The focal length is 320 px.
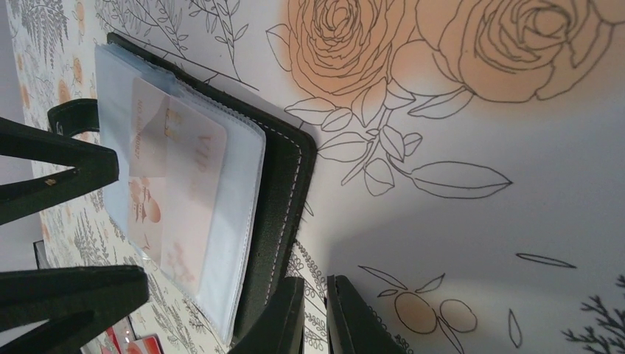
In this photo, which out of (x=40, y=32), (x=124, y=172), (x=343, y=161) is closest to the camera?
(x=343, y=161)

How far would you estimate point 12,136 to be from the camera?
116 millimetres

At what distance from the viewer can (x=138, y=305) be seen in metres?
0.10

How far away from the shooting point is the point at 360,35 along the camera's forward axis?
77mm

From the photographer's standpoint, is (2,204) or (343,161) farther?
(2,204)

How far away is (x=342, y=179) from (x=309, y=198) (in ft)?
0.05

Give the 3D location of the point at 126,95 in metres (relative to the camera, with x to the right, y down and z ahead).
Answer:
(-0.084, -0.038, 0.141)

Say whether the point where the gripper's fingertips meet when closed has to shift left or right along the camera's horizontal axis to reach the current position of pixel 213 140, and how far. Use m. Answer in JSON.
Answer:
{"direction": "left", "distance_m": 0.037}

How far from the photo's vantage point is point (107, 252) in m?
0.26

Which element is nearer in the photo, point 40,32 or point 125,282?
point 125,282

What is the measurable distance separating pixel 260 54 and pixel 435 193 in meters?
0.07

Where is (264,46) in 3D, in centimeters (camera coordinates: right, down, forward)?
(-1.5, -4.2, 9.9)

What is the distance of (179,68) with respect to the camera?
135 millimetres

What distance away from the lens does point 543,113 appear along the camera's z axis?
56mm

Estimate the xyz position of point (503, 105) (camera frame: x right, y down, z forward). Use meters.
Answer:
(0.036, -0.014, 0.060)

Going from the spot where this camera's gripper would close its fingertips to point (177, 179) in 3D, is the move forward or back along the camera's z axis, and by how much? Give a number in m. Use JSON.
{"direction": "forward", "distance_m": 0.033}

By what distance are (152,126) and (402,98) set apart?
106 mm

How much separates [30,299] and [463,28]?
117 millimetres

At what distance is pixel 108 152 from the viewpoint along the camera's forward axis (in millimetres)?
140

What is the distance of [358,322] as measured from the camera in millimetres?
64

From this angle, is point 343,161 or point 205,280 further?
point 205,280

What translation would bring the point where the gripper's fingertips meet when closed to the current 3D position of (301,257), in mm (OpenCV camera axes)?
(-6, -8, 10)

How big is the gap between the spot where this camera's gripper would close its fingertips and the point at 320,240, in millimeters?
16

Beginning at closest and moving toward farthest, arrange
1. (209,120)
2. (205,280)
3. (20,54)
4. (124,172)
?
(209,120) → (205,280) → (124,172) → (20,54)

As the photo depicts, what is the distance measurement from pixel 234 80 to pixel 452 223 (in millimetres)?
85

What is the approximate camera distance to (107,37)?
7.01 inches

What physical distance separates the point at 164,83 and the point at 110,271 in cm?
7.3
